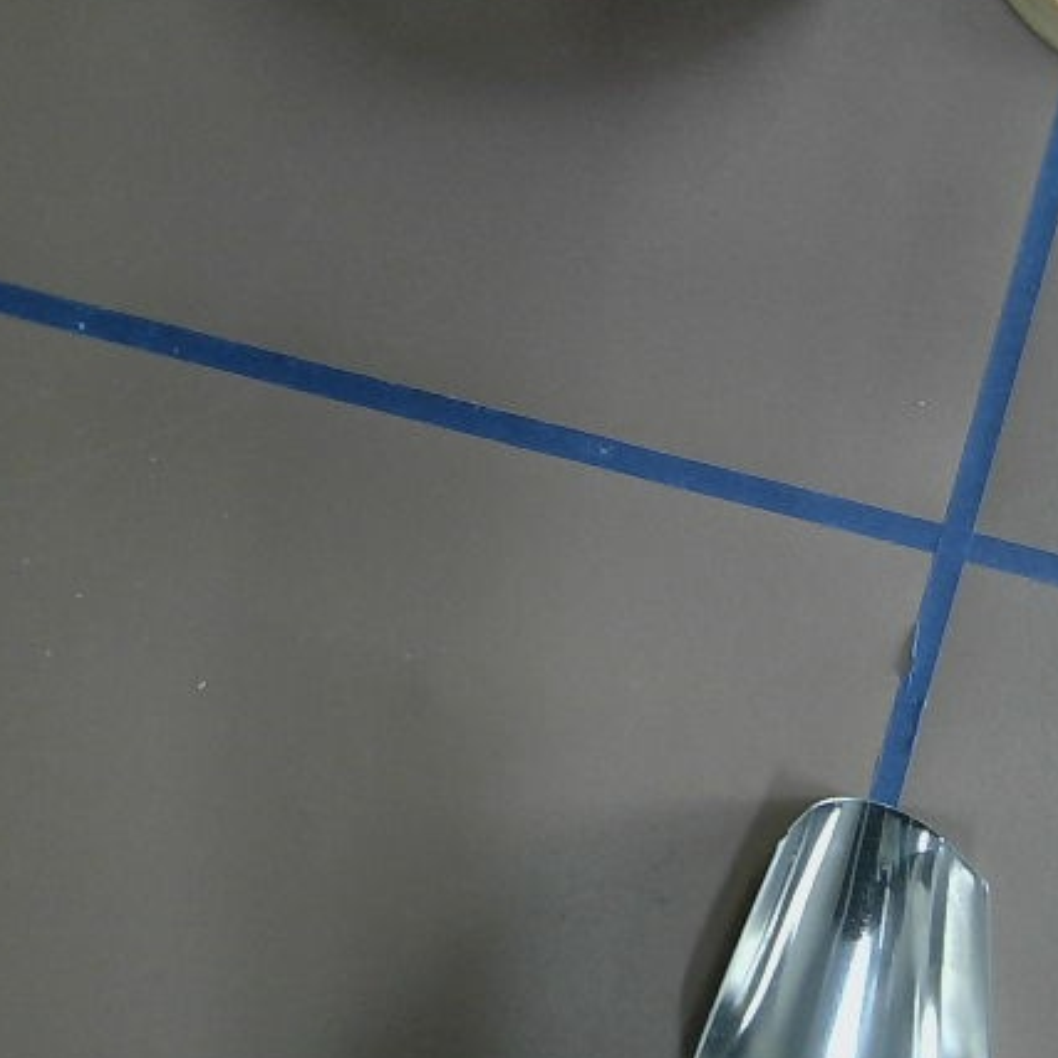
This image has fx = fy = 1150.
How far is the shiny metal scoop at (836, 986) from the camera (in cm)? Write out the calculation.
True size ≈ 8.7 cm
Edge pixels: (722, 986), (987, 986)
Size in pixels = 987 - 722 = 265 px
Depth = focal length * true size / size in pixels = 1150 * 8.7 / 265 = 37.8 cm
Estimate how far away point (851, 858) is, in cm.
36.4
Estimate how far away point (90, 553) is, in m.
0.364
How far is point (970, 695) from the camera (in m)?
0.376
